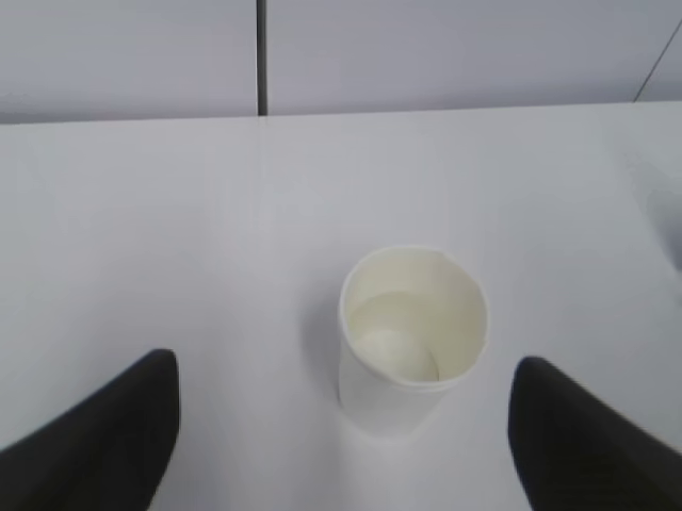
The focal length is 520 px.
1. Which is closest to the camera between the spot at (509, 108) and the spot at (377, 353)?
Should be the spot at (377, 353).
2. Which is closest to the camera between the cup seen at (411, 338) and the spot at (156, 190)?
Should be the cup seen at (411, 338).
3. Which is closest to the camera between the spot at (678, 153) and the spot at (599, 241)?
Should be the spot at (599, 241).
4. Which is closest to the camera between the spot at (403, 17) and the spot at (102, 228)?
Should be the spot at (102, 228).
